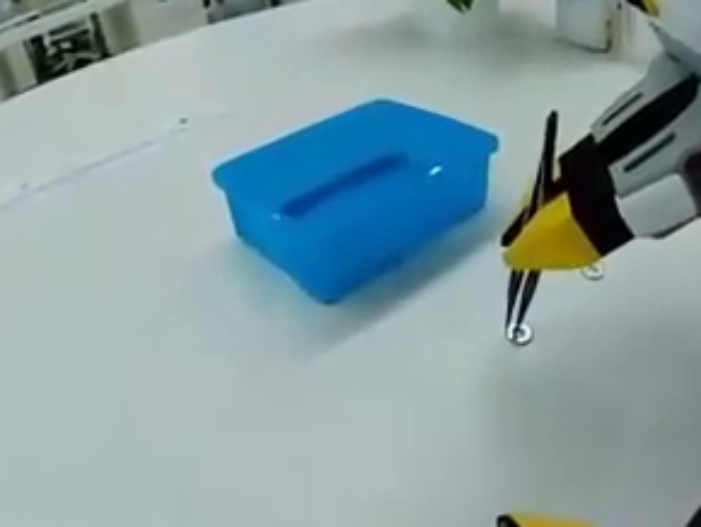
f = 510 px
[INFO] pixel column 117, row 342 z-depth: 29cm
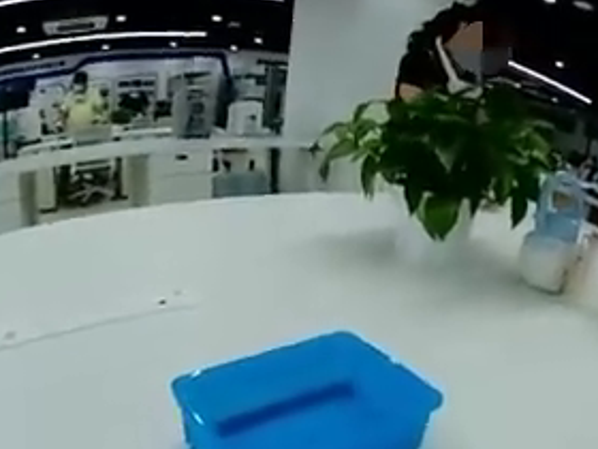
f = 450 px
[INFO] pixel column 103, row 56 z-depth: 466cm
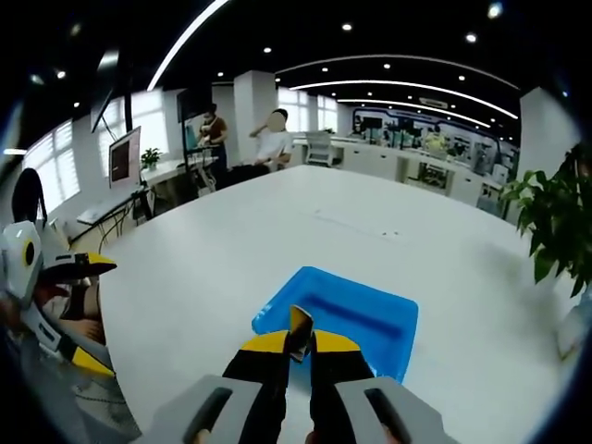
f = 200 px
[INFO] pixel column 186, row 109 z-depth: 126cm
